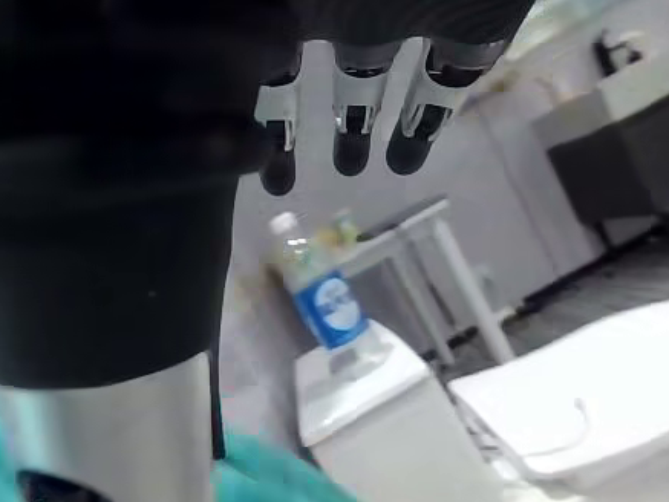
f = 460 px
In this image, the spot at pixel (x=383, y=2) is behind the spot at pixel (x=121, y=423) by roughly 2.3 centimetres.
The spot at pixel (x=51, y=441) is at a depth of 5.6 centimetres.
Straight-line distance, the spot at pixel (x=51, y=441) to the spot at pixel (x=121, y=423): 0.9 centimetres.
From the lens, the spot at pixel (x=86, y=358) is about 5.5 centimetres away.
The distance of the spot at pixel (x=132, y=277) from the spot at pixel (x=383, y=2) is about 6.1 centimetres.
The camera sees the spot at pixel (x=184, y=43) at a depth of 4.9 centimetres.
